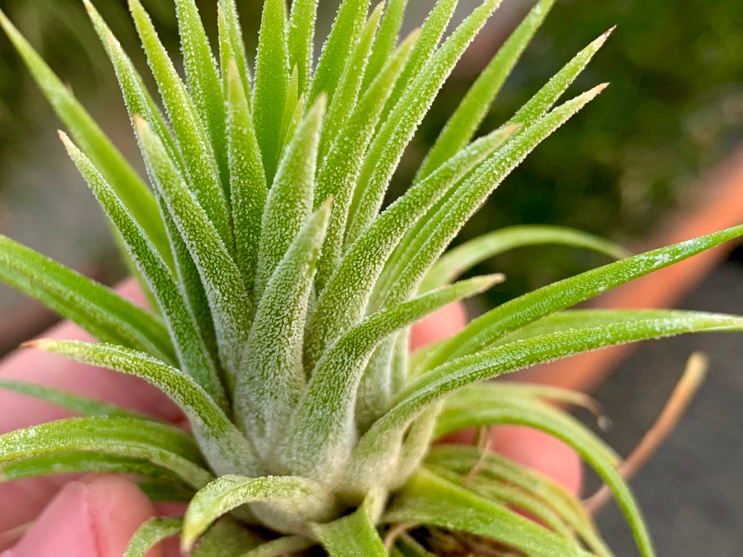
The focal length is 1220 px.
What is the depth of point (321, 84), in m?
0.105
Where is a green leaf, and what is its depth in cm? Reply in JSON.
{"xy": [542, 355], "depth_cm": 9.5}
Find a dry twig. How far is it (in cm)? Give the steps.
Pixel: (659, 428)
Opposite edges: (592, 514), (708, 358)
Size in the image = sqrt((708 - 592)^2 + (514 - 358)^2) = 194 px
Actual size ≈ 2.2 cm
Distance from the camera = focal length * actual size / size in the image = 1220 * 2.2 / 194 = 13.8 cm
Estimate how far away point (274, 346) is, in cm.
10.1
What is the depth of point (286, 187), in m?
0.095
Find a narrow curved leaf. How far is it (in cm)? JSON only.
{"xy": [67, 439], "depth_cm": 9.9}
